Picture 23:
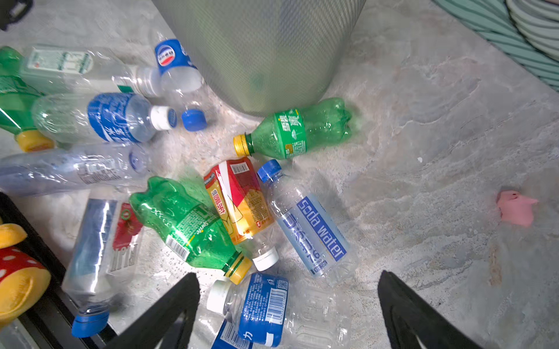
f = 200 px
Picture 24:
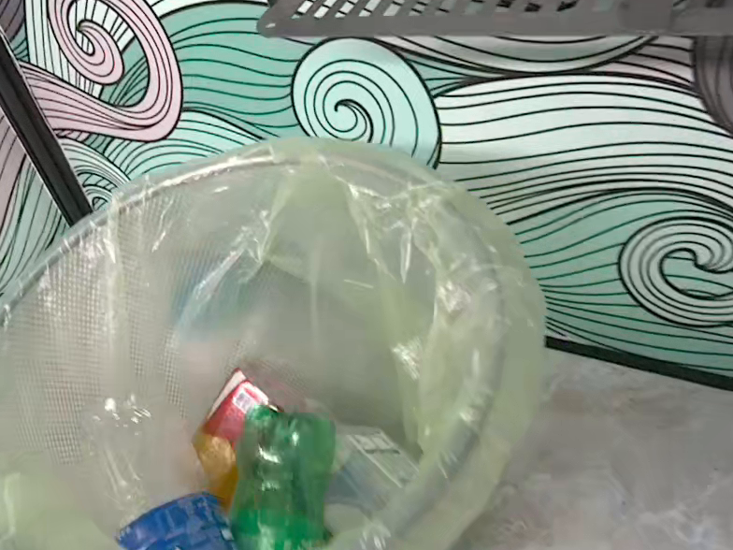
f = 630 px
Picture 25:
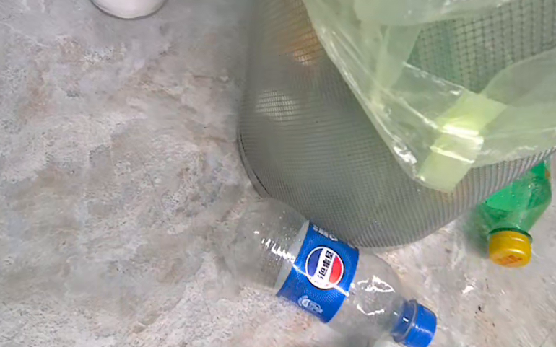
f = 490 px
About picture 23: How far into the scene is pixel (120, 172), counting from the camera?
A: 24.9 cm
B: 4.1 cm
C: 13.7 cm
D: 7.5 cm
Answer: A: 24.9 cm
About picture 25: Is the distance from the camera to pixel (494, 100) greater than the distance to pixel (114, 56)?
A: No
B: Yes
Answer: A: No
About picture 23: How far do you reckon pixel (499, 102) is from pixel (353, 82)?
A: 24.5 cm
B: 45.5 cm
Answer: A: 24.5 cm
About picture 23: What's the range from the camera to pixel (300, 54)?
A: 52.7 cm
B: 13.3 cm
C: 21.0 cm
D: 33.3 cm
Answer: C: 21.0 cm
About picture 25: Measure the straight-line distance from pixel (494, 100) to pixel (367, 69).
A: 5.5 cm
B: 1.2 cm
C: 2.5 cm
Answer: A: 5.5 cm
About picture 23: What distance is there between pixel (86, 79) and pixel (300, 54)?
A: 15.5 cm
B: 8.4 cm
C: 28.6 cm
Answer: C: 28.6 cm
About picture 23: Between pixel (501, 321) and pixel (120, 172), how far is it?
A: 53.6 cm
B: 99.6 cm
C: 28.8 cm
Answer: A: 53.6 cm
